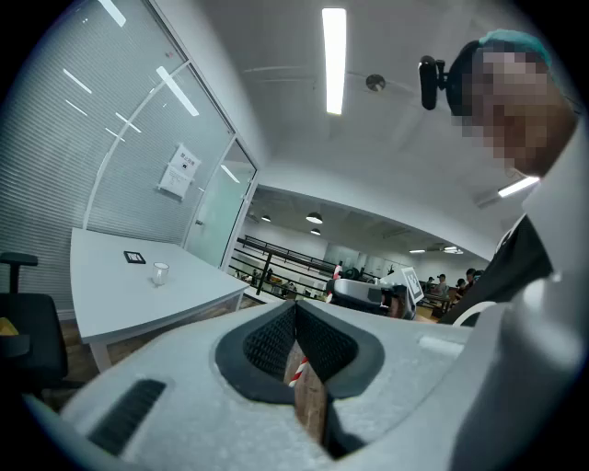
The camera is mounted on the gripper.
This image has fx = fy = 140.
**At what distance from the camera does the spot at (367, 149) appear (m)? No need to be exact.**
2.54 m.

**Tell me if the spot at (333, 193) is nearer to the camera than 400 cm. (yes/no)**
Yes.

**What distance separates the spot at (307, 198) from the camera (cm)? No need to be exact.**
262 cm.

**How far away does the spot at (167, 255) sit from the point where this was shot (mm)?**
860 mm.

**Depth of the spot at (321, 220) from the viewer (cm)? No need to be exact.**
411 cm.

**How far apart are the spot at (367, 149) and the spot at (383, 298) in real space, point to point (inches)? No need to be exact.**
132 in.

